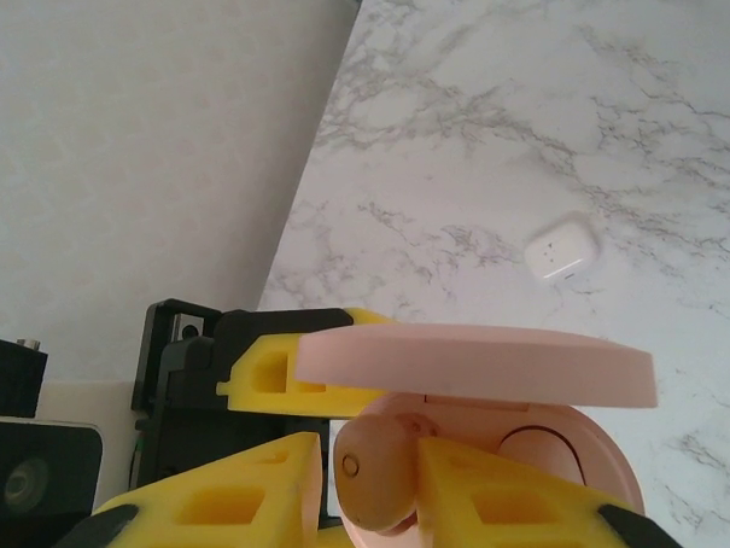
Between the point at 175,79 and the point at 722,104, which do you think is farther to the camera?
the point at 175,79

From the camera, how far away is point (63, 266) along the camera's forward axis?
573 millimetres

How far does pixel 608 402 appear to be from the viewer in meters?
0.061

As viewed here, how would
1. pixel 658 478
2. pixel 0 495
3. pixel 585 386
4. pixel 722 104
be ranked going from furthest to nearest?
pixel 722 104, pixel 658 478, pixel 0 495, pixel 585 386

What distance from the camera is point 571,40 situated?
17.99 inches

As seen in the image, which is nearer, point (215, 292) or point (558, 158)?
point (558, 158)

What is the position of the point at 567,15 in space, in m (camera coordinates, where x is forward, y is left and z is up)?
(0.466, -0.200, 0.256)

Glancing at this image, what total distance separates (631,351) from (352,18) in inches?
33.07

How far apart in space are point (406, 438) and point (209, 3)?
0.700m

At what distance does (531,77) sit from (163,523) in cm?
51.6

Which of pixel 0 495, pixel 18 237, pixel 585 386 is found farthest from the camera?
pixel 18 237

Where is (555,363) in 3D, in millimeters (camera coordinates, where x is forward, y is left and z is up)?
(61, -24, -12)

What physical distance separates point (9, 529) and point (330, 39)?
80.3 centimetres

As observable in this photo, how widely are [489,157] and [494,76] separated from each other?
0.095 metres

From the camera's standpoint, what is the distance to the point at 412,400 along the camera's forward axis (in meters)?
0.095

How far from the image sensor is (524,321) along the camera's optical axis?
0.427 meters

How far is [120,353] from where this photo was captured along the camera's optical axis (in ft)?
2.128

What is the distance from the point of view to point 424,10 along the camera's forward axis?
0.611 metres

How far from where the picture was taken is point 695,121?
0.368m

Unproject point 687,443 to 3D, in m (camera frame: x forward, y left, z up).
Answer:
(0.327, -0.224, -0.118)

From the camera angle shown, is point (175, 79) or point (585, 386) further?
point (175, 79)

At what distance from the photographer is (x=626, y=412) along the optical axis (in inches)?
14.03

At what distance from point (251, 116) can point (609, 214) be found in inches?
20.44
